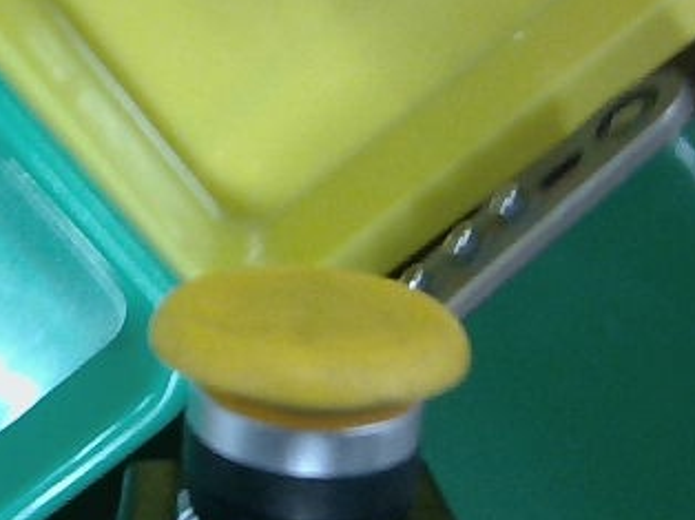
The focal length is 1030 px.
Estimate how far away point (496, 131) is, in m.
0.268
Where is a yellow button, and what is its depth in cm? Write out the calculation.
Position in the image: (286, 341)
Endpoints: (151, 340), (465, 340)
Size in pixels = 465 - 151 = 314 px
Actual size: about 4.1 cm
Depth = focal length * actual size / size in pixels = 1030 * 4.1 / 314 = 13.4 cm
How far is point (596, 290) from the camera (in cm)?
23.7
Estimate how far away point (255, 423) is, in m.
0.126
